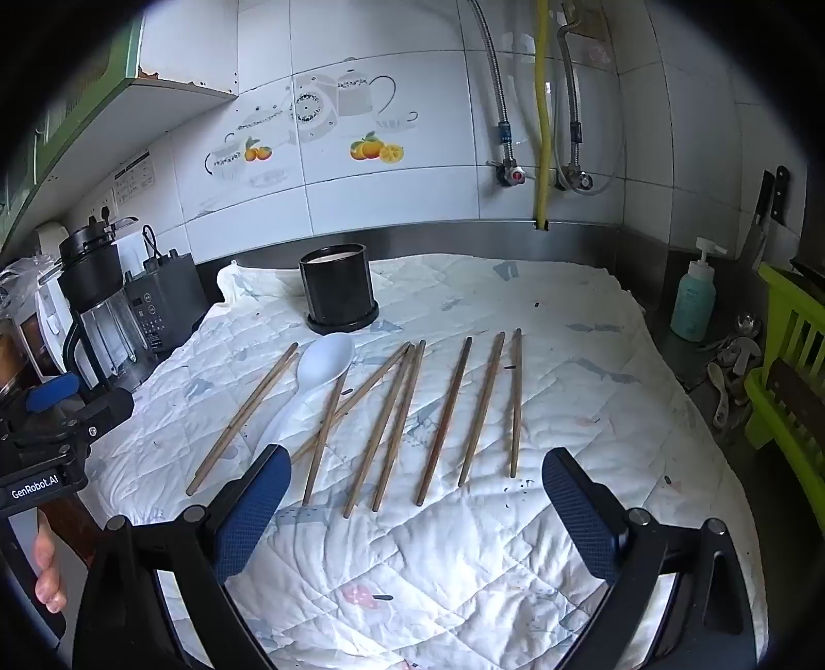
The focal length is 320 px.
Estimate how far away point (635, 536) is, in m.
0.052
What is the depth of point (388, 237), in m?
0.568
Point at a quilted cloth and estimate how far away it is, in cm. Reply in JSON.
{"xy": [477, 578], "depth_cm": 17.2}
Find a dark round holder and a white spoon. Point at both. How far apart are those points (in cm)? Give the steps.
Dark round holder: at (333, 273), depth: about 41.1 cm
White spoon: at (328, 356), depth: about 38.1 cm
Offset in the image plane: about 11.3 cm
Depth offset = 41.1 - 38.1 = 3.0 cm
Total distance = sqrt(offset in the image plane^2 + depth offset^2) = sqrt(11.3^2 + 3.0^2) = 11.7 cm
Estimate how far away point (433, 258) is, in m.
0.578
